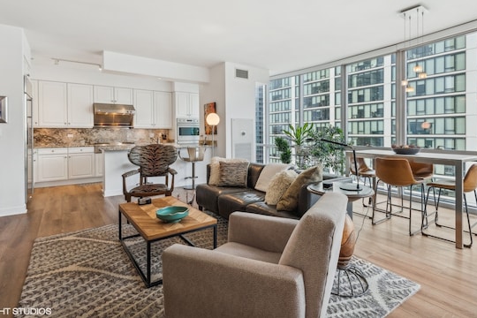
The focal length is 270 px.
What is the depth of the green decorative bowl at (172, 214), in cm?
228.9
